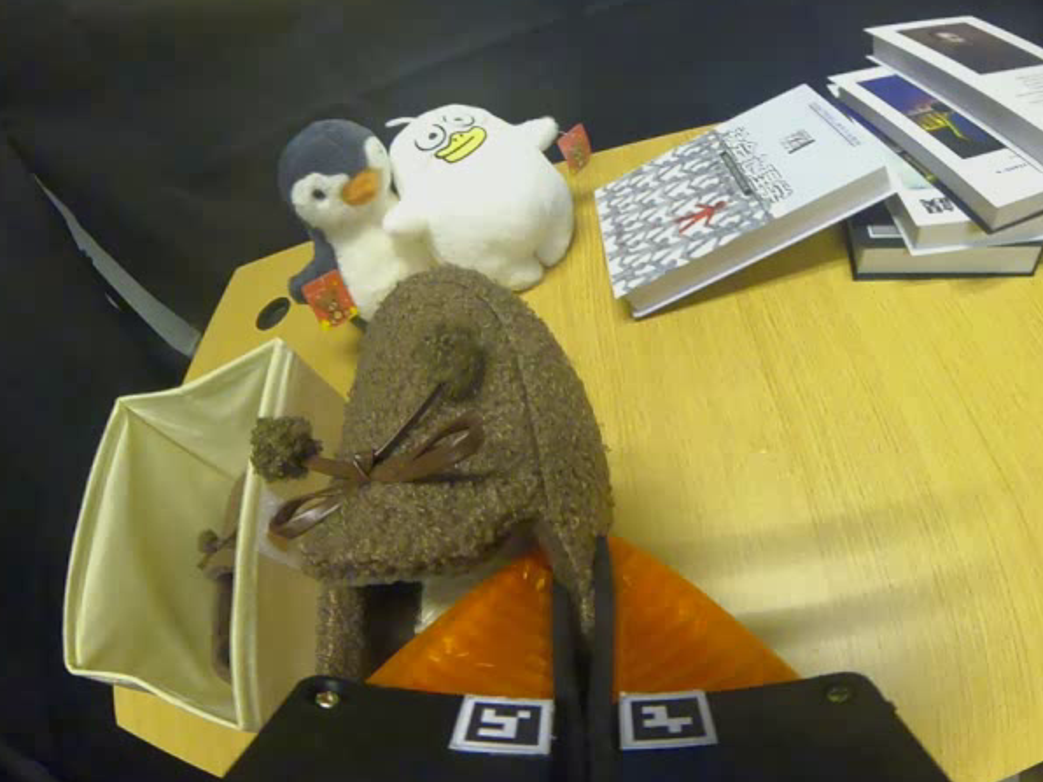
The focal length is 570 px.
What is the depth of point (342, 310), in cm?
49.9
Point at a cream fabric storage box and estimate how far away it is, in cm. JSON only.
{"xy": [174, 441], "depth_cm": 38.1}
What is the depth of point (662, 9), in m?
0.637
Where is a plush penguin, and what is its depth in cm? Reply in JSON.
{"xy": [485, 209], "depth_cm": 48.0}
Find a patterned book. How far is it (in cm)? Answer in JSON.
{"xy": [781, 174], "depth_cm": 43.0}
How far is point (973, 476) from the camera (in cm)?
29.5
